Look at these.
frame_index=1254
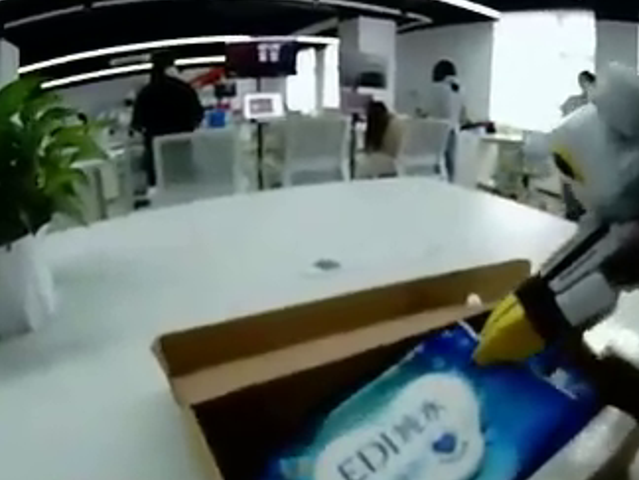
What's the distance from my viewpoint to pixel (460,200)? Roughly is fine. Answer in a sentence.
That's 1082 mm.
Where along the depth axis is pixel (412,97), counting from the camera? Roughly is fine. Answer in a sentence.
I'd estimate 6144 mm.
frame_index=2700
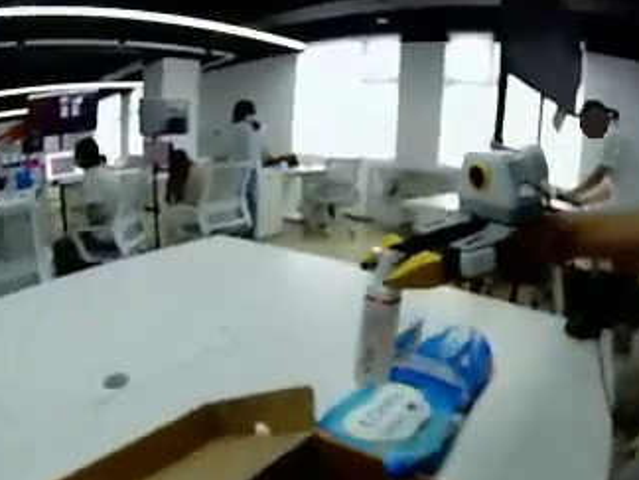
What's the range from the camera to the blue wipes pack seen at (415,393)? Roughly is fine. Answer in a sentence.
The camera is 445 mm from the blue wipes pack seen at (415,393).
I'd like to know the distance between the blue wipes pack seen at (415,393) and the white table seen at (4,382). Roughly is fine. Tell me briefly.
Looks like 600 mm.
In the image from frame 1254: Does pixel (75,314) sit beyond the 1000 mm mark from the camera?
No.
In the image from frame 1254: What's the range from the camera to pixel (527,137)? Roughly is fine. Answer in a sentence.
It's about 4114 mm away.
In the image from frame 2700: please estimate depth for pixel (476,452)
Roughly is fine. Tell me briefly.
Somewhere near 389 mm.
